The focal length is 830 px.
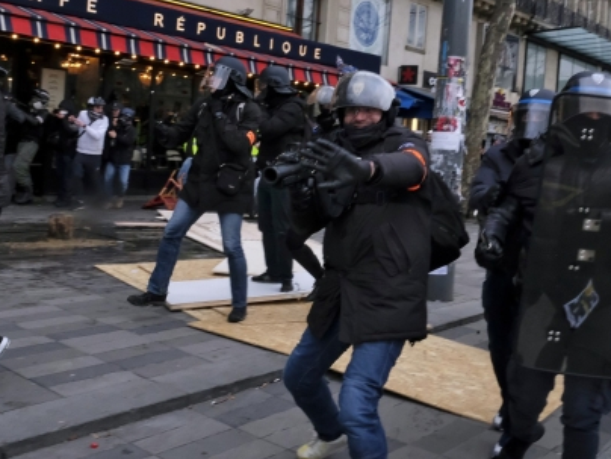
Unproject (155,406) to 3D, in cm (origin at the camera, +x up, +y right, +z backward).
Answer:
(-94, -80, -436)

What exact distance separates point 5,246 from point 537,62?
86.2ft

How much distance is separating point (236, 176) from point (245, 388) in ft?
5.58

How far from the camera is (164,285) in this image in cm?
645

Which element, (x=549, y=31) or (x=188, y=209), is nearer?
(x=188, y=209)

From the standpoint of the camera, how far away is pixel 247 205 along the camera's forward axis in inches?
241

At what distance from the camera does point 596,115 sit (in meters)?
3.08

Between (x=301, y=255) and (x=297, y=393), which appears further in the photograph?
(x=301, y=255)

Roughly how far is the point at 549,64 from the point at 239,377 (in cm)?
2978

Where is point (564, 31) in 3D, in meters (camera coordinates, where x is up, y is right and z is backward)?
(6.91, 9.03, -29.31)

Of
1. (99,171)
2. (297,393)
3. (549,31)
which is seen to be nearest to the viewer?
(297,393)

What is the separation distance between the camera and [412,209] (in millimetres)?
3217

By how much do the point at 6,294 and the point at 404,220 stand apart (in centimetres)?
437

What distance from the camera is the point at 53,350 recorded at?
16.9 ft

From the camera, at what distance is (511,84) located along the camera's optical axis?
29.4m

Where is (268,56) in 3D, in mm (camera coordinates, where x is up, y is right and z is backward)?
(3515, -758, -16836)

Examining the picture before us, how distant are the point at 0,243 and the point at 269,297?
3574 millimetres

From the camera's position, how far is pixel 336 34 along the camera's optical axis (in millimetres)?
20313

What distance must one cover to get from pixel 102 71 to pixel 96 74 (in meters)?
0.13

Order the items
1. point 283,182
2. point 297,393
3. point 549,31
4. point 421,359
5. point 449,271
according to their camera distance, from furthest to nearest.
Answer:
point 549,31 → point 449,271 → point 421,359 → point 297,393 → point 283,182

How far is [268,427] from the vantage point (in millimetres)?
4342

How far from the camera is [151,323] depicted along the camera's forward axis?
602cm

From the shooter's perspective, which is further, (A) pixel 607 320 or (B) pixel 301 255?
(B) pixel 301 255
